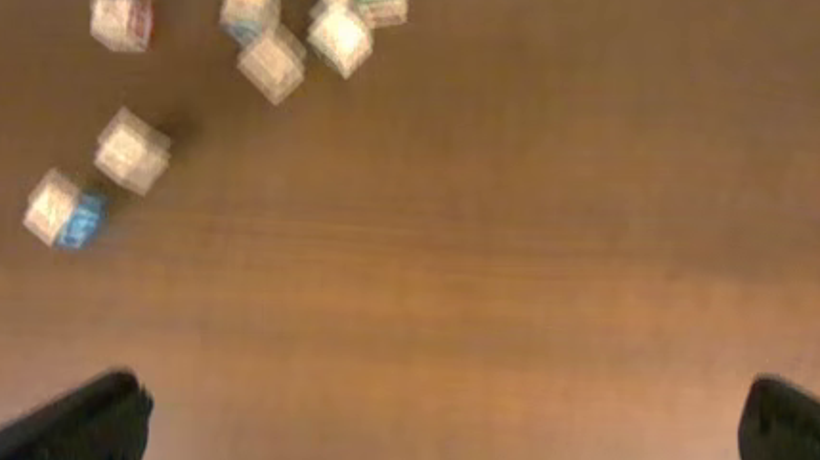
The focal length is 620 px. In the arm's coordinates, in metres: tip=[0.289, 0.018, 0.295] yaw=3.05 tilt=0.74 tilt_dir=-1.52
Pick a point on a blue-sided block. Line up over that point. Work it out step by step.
Blue-sided block: at (83, 228)
Spot straight below the gripper: (503, 382)
Error right in the picture ≈ -0.294 m
Error up in the picture ≈ 0.102 m
Picture right, in the arm's axes = (cos(yaw), sin(yaw)) = (cos(3.05), sin(3.05)) = (-0.996, 0.091)
Picture up, in the arm's axes = (-sin(yaw), cos(yaw)) = (-0.091, -0.996)
Move = error right × picture right + error up × picture up = -0.294 × (-0.996, 0.091) + 0.102 × (-0.091, -0.996) = (0.284, -0.128) m
Target = tip + move = (0.289, 0.018) + (0.284, -0.128) = (0.573, -0.110) m
Distance to move = √(0.284² + (-0.128)²) = 0.312 m
Lined up before moving (within 0.02 m)? 0.312 ≥ 0.02, so no
